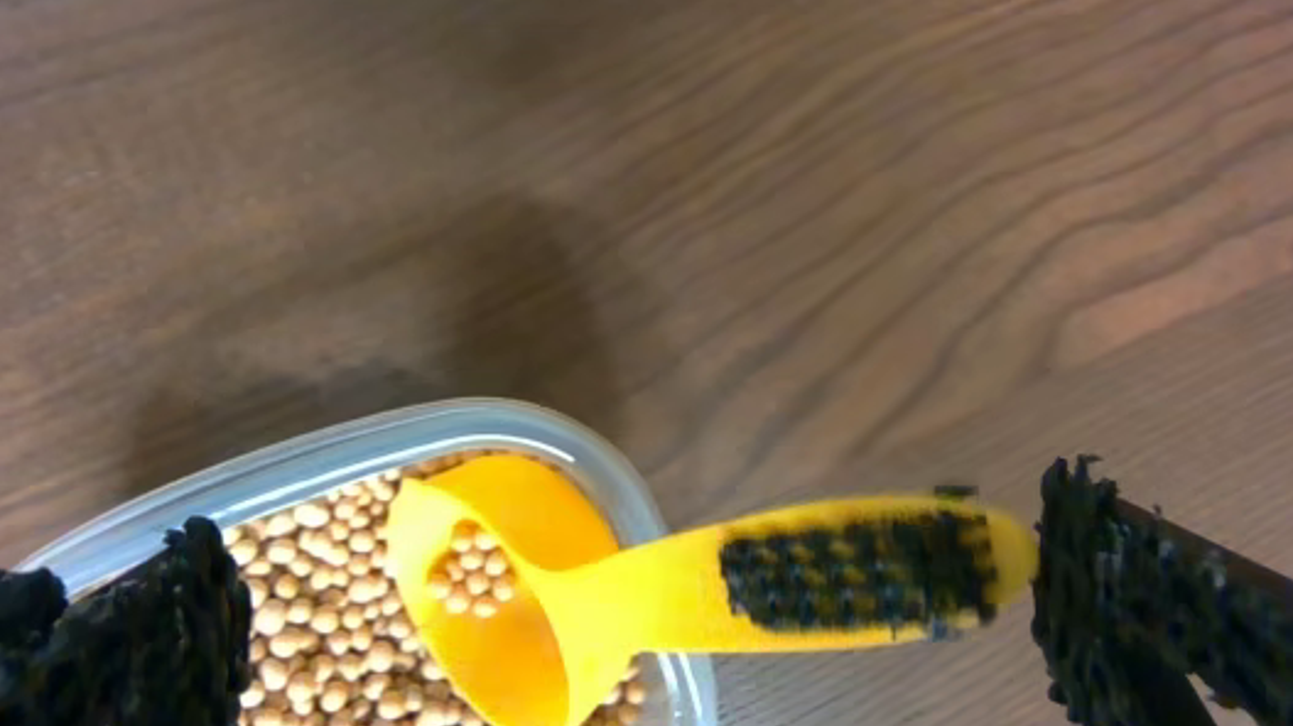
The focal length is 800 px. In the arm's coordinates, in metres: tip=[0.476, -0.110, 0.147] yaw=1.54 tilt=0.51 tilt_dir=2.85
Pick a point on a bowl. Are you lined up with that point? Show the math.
Bowl: at (256, 484)
Spot straight below the gripper: (559, 476)
Error right in the picture ≈ -0.065 m
Error up in the picture ≈ -0.002 m
Picture right, in the arm's axes = (cos(yaw), sin(yaw)) = (cos(1.54), sin(1.54)) = (0.031, 1.000)
Picture up, in the arm's axes = (-sin(yaw), cos(yaw)) = (-1.000, 0.031)
Move = error right × picture right + error up × picture up = -0.065 × (0.031, 1.000) + (-0.002) × (-1.000, 0.031) = (0.000, -0.065) m
New position = tip + move = (0.476, -0.110) + (0.000, -0.065) = (0.476, -0.175) m
Distance to move = √(0.000² + (-0.065)²) = 0.065 m
Lined up (within 0.02 m)? 0.065 ≥ 0.02, so no
